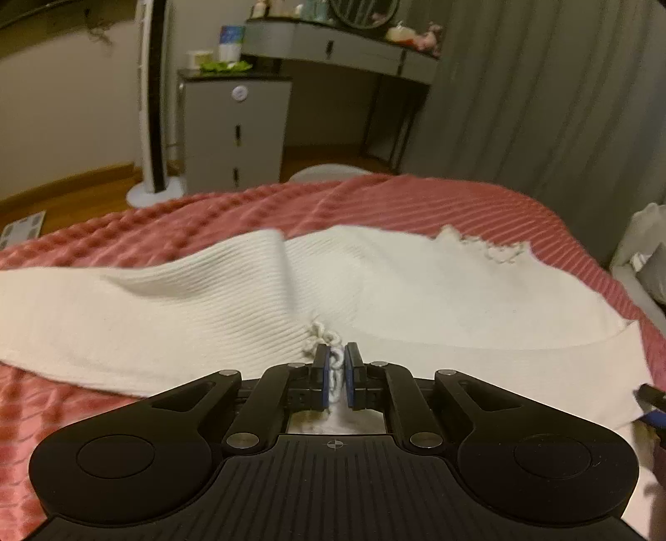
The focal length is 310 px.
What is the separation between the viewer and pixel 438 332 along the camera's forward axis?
0.700 feet

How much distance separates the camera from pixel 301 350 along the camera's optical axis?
168 millimetres

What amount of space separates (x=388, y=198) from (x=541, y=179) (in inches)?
40.01

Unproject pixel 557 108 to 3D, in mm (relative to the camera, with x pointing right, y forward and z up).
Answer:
(850, 826, 631)

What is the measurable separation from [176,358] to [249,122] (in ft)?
3.525

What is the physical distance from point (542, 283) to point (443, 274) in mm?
135

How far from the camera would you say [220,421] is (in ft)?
0.234

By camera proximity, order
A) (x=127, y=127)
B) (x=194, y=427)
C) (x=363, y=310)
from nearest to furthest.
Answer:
(x=194, y=427)
(x=363, y=310)
(x=127, y=127)

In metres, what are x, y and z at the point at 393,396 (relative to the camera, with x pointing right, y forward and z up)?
(0.016, 0.079, -0.034)

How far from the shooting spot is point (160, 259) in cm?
21.7

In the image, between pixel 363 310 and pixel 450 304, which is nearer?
pixel 363 310

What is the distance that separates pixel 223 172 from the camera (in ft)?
3.649

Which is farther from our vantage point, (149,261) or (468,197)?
(468,197)

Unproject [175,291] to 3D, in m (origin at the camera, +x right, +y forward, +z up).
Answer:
(-0.101, 0.178, -0.011)

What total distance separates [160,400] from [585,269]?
517mm

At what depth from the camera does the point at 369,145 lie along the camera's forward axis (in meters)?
1.809

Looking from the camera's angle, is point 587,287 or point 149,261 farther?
point 587,287

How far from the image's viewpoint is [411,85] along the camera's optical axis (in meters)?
1.411

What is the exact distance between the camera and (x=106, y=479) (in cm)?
3.8

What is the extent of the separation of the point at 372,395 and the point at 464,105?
1.477m

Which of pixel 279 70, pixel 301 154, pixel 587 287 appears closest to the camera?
pixel 587 287

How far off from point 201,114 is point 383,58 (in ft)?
2.567

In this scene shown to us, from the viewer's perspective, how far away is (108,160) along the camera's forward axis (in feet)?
3.828
